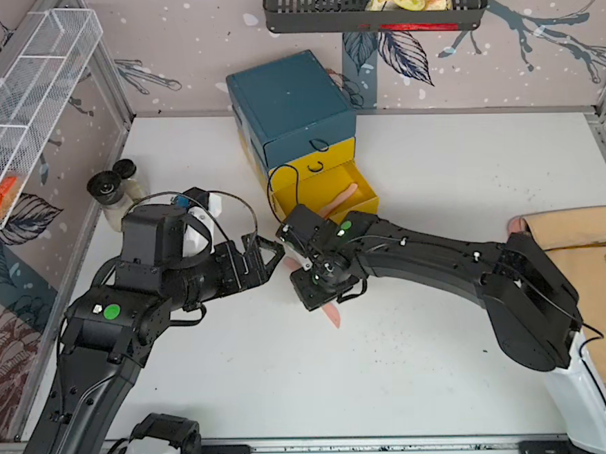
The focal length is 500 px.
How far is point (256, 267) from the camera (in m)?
0.629
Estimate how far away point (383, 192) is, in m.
1.074
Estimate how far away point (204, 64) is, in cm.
118.2
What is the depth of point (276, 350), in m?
0.866
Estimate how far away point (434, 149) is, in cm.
115.5
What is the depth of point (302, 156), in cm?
94.7
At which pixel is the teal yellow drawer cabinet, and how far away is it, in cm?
(295, 122), 90.7 cm
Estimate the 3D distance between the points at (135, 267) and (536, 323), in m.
0.425
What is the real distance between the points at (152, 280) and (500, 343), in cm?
38.7
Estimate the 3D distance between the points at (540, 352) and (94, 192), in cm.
80.9
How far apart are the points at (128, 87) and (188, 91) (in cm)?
14.1
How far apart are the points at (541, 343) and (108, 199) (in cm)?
77.4
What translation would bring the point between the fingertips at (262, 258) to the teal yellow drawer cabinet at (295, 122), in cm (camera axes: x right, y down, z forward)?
3.2, -21.0, 17.5
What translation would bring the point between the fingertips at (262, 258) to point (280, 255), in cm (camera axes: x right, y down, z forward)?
3.1, -1.2, -4.2
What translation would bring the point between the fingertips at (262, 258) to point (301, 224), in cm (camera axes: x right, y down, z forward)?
5.8, -5.1, -1.0
